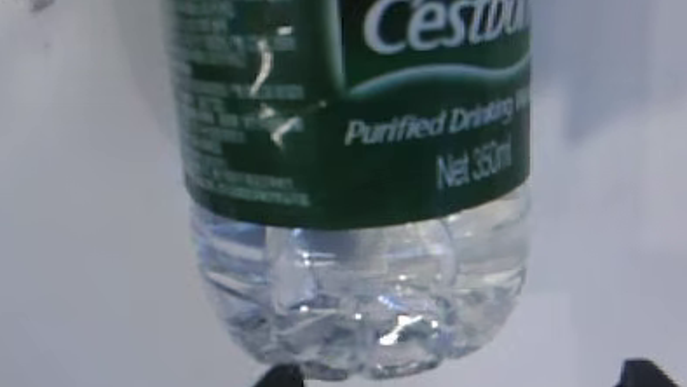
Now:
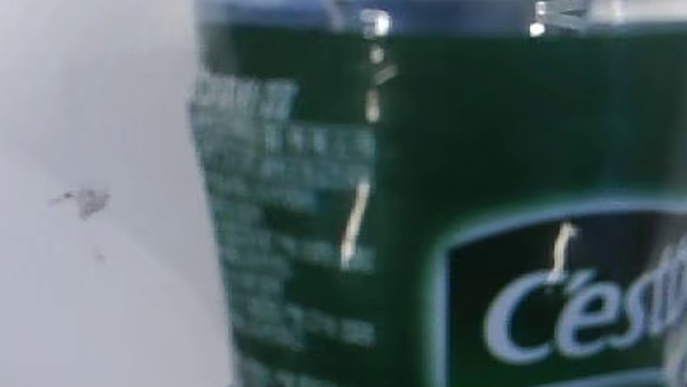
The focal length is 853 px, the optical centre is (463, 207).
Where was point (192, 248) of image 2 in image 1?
[123, 41]
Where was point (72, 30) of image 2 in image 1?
out of view
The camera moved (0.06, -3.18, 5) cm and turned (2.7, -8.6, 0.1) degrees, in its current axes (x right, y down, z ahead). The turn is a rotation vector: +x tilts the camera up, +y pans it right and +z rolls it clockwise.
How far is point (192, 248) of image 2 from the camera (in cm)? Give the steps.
Same point in image 1: (123, 41)
Lens distortion: small
Corrected for the turn = (123, 41) rotated by (-2.7, 8.6, -0.1) degrees = (266, 90)
Shift in y = 90 - 248 = -158 px
Pixels from centre = 90 - 207 = -117 px
Depth = (focal length * move down - pixels from centre * move ahead) / shift = (853 * (-3.18) - (-117) * 5) / (-158) = (-2712.54 - (-585)) / (-158) = -2127.54 / (-158) = 13.5 cm
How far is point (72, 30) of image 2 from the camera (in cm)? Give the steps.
Same point in image 1: out of view, so can't triangulate
Depth by eye ~ 12.5 cm
